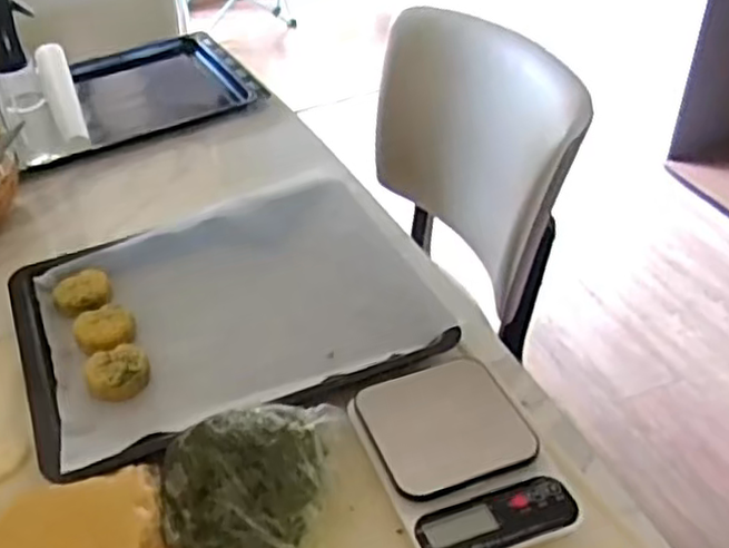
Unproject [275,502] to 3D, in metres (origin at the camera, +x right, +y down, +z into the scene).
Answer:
(-0.066, 0.168, 0.566)

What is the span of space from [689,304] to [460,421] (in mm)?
1423

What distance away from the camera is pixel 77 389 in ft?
2.33

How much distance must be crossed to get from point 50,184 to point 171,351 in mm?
399

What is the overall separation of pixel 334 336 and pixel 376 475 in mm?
170

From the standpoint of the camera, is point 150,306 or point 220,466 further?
point 150,306

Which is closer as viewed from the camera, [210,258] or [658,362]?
[210,258]

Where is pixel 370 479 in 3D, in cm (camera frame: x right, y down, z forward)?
(0.4, 16.7, 63.1)

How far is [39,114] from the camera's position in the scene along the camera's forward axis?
1008mm

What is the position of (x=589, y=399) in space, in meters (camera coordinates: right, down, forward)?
(0.460, 0.260, 1.655)

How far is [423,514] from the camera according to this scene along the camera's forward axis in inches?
23.41

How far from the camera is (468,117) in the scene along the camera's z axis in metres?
1.15

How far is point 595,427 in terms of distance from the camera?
5.269 ft

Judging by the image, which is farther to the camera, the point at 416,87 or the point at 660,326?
the point at 660,326

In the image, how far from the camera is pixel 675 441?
1.57 metres

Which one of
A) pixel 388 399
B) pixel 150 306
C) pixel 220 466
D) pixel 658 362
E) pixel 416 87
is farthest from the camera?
pixel 658 362

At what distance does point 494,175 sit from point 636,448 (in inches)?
28.69

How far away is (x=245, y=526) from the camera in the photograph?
552mm

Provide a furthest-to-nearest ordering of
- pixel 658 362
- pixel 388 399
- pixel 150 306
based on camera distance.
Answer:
pixel 658 362 → pixel 150 306 → pixel 388 399

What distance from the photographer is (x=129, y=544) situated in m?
0.56

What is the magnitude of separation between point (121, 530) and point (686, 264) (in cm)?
172.2

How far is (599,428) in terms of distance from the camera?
5.262 feet

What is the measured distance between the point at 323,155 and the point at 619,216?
4.111 feet
